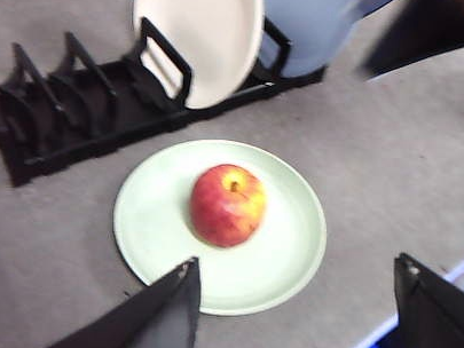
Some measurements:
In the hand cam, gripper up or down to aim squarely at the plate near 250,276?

Go down to aim at the plate near 250,276.

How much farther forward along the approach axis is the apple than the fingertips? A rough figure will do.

12 in along the approach axis.

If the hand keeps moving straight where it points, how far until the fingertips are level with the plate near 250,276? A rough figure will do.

I'd say 12 in.

